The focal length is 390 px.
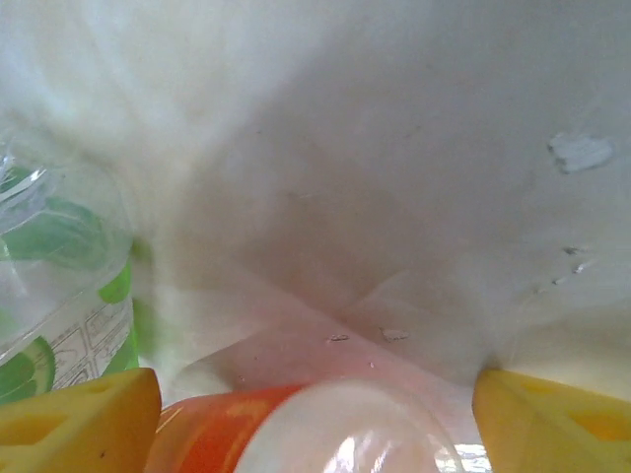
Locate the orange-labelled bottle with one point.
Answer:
(296, 435)

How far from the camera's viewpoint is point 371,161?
7.0cm

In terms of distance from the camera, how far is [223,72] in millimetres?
72

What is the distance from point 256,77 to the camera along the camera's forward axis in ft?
0.228

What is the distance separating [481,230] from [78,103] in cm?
9.4

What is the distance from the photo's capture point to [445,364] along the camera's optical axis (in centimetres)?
9.2

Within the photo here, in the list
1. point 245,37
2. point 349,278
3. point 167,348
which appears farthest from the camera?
point 167,348

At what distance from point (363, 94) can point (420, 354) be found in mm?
62

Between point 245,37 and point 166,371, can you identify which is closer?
point 245,37

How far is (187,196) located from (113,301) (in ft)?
0.126

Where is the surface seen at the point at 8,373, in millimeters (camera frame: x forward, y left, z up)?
(82, 65, -28)

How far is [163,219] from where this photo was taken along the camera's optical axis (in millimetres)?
103

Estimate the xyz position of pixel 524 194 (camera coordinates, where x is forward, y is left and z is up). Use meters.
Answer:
(0.063, -0.034, 0.008)

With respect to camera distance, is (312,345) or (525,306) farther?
(312,345)

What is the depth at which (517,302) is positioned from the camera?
0.075 m

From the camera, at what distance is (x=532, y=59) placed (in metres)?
0.052

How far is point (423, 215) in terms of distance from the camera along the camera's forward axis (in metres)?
0.072
